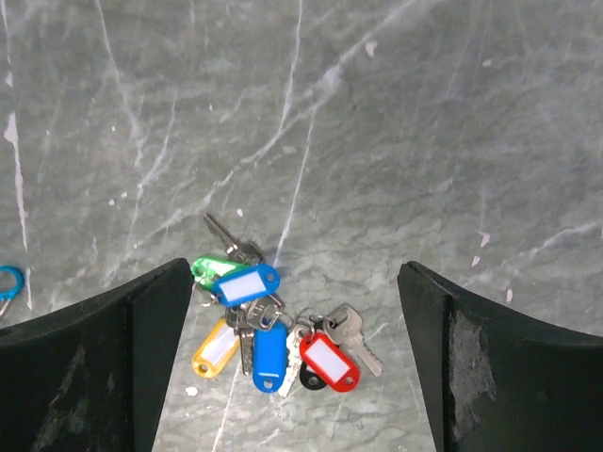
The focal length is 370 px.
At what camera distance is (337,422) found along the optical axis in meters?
0.25

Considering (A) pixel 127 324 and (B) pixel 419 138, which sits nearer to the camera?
(A) pixel 127 324

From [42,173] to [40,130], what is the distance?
0.03 metres

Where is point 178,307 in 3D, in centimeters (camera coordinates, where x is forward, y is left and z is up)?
(13.6, 4.8, -3.1)

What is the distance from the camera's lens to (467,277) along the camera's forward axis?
0.803 feet

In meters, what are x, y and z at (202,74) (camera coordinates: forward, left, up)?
(0.255, 0.074, 0.103)

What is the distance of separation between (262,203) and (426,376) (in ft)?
0.53

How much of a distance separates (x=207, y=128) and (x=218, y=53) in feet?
0.17

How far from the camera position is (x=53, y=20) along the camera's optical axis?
0.859 ft

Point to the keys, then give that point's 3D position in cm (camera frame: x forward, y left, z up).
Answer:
(268, 330), at (25.1, 2.7, -7.2)

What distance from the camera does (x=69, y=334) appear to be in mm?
77

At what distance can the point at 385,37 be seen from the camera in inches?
9.66

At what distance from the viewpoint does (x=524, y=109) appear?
0.24 meters

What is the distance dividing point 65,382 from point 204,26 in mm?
247

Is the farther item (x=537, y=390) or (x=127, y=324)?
(x=127, y=324)

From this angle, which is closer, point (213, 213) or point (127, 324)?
point (127, 324)

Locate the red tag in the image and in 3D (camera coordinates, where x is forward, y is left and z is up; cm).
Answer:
(328,361), at (24.6, -1.3, -9.2)

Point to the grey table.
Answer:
(396, 113)

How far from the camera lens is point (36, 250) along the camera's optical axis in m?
0.27

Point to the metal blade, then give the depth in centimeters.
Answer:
(224, 237), 25.3 centimeters

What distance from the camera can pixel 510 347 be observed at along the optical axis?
74mm
